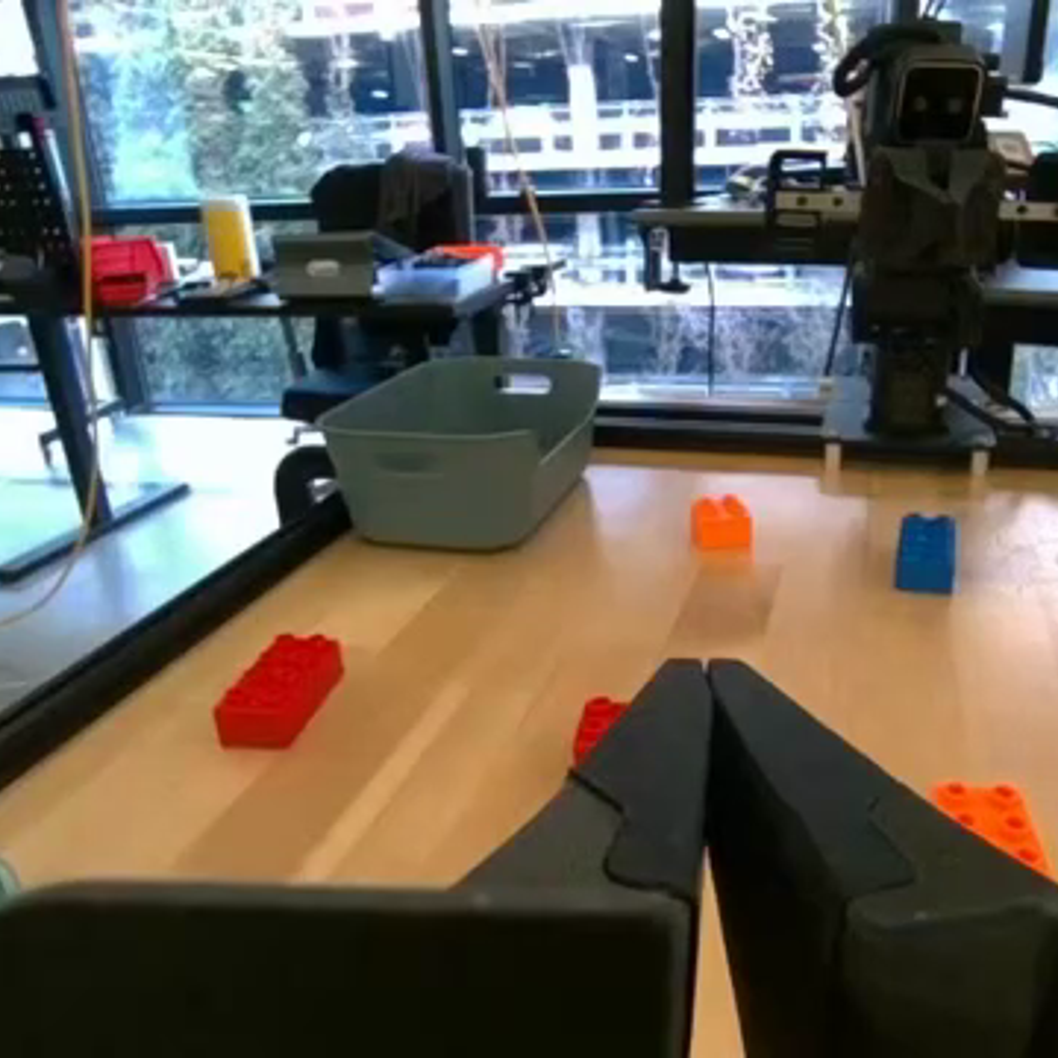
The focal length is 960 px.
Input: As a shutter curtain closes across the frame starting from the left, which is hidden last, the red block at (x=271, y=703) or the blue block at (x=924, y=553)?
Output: the blue block
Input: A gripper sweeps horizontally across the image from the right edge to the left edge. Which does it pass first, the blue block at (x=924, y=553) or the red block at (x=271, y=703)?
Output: the blue block
